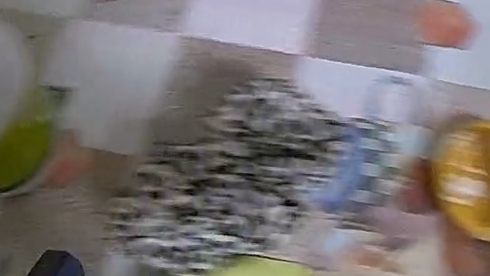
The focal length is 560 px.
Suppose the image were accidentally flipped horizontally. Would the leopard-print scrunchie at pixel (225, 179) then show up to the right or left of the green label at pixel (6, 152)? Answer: left
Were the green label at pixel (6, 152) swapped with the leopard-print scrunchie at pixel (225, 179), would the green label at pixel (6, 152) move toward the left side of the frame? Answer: no
